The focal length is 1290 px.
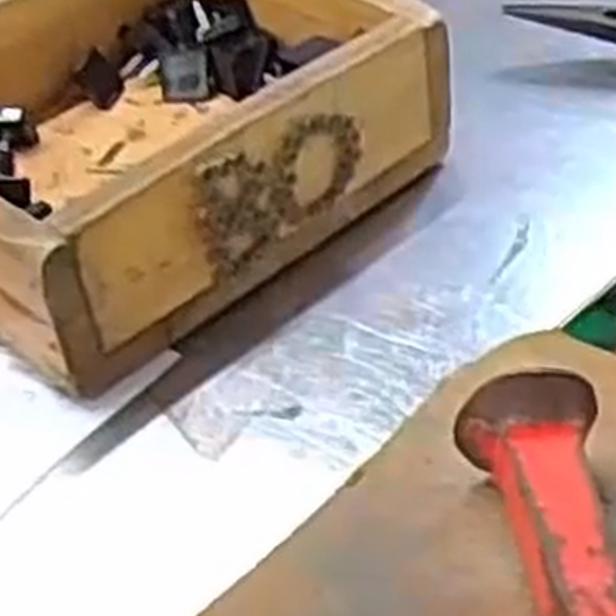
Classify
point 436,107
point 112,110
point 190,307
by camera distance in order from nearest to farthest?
point 190,307
point 436,107
point 112,110

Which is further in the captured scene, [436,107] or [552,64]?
[552,64]

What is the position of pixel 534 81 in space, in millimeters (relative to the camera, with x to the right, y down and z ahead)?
(94, -94, 536)

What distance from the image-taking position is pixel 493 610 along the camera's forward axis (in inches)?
12.16

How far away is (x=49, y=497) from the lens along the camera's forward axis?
1.297 ft

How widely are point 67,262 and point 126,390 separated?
0.054 m

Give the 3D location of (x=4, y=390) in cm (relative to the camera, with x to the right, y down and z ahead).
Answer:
(-9.8, 2.7, 42.5)

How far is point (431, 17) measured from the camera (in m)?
0.455

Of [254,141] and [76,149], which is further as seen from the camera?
[76,149]

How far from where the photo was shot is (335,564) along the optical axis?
0.321m

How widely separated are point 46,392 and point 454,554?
161mm

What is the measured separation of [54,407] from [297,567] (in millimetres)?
129

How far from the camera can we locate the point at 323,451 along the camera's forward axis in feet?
1.322

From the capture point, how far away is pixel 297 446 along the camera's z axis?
0.404m

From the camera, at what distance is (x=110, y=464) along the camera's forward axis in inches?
15.81

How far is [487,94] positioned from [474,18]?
0.042 metres

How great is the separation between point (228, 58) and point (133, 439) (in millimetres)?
177

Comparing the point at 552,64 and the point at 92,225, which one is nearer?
the point at 92,225

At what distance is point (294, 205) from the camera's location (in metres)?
0.441

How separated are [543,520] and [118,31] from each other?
12.52 inches

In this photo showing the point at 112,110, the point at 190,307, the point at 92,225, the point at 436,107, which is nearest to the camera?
the point at 92,225

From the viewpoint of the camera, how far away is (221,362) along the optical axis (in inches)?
16.71

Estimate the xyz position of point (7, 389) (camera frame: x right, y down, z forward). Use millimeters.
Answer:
(-97, 27, 426)
